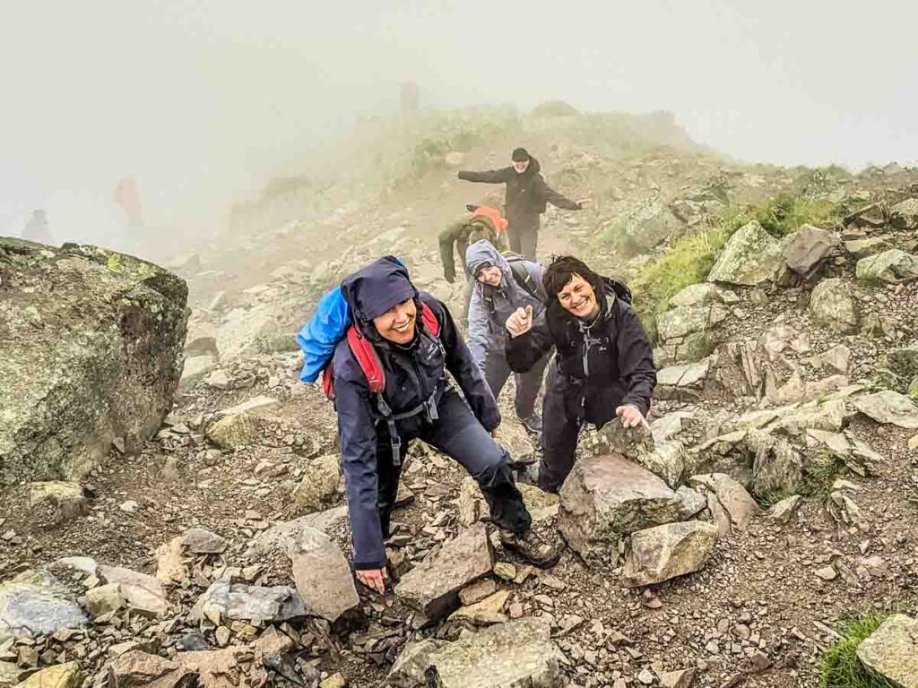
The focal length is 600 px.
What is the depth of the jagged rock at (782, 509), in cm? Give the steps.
Edges: (795, 494), (774, 521)
True size ≈ 26.6 cm
Size in the image = √((795 - 774)² + (521 - 494)²) = 34 px
Depth = focal length · true size / size in the image = 600 · 26.6 / 34 = 469.4 cm
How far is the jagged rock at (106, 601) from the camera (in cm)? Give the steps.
Edges: (84, 607), (122, 593)
True size ≈ 29.4 cm
Size in the image = √((122 - 84)² + (607 - 593)²) = 40 px
Depth = focal length · true size / size in the image = 600 · 29.4 / 40 = 441.0 cm
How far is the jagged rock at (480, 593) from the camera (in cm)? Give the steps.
Edges: (459, 599), (496, 582)
True size ≈ 28.8 cm
Size in the image = √((496 - 459)² + (599 - 582)²) = 41 px
Depth = focal length · true size / size in the image = 600 · 28.8 / 41 = 421.5 cm
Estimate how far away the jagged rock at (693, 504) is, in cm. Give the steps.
Edges: (683, 485), (691, 518)
True size ≈ 27.0 cm
Size in the image = √((691 - 683)² + (518 - 485)²) = 34 px
Depth = focal length · true size / size in the image = 600 · 27.0 / 34 = 476.5 cm
